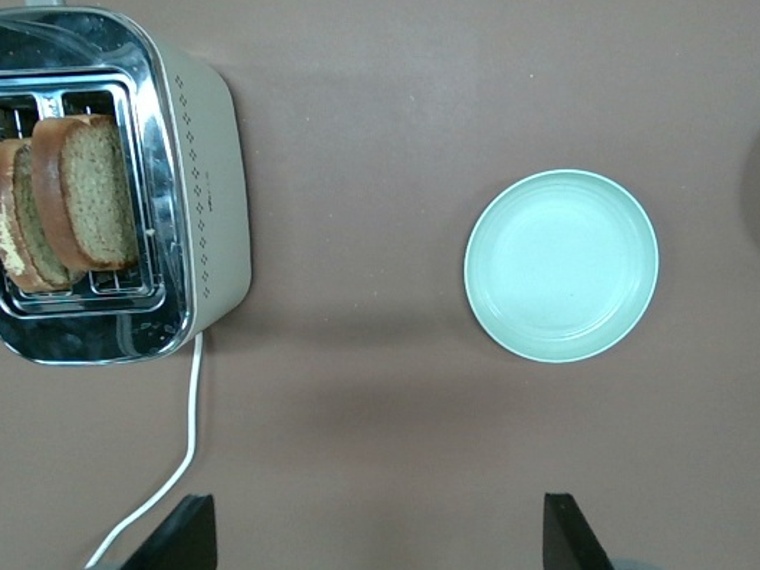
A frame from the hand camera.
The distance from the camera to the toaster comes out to 36.8cm.
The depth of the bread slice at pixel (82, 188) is 36.5cm.
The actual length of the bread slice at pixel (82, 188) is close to 9.9cm.
